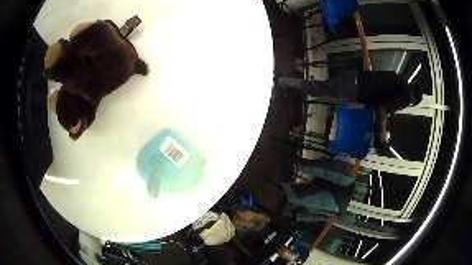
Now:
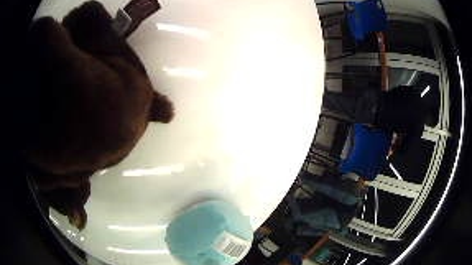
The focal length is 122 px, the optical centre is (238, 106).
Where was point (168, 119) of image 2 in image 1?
[146, 73]
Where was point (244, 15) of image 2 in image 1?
[188, 17]
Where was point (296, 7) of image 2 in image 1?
[235, 2]
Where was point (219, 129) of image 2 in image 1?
[175, 82]
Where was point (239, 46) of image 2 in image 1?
[185, 35]
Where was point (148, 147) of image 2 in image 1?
[134, 91]
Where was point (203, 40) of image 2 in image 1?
[164, 34]
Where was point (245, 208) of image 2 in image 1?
[207, 155]
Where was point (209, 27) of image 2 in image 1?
[167, 27]
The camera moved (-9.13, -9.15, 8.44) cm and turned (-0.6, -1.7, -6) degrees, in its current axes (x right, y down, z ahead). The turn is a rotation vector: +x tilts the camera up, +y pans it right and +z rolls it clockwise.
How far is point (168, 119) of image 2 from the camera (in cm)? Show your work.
In image 1: (146, 73)
Lens distortion: too large to triangulate
Estimated depth ≈ 10.1 cm
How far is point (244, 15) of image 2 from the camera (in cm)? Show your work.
In image 1: (188, 17)
Lens distortion: too large to triangulate
Estimated depth ≈ 14.0 cm
